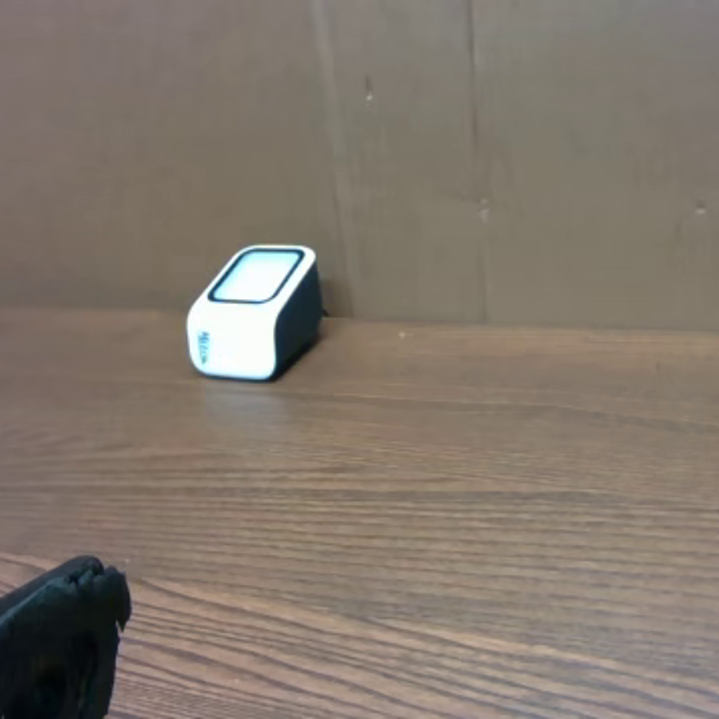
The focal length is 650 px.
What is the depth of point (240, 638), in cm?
31.9
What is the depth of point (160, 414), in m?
0.533
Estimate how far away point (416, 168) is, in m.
0.610
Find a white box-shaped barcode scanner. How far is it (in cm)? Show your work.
Position in the image: (254, 316)
Edge pixels: (190, 313), (322, 313)
Size in pixels = 322 − 190 = 132 px
Actual size ≈ 11.9 cm
Depth = focal length × actual size ÷ size in pixels = 650 × 11.9 ÷ 132 = 58.6 cm
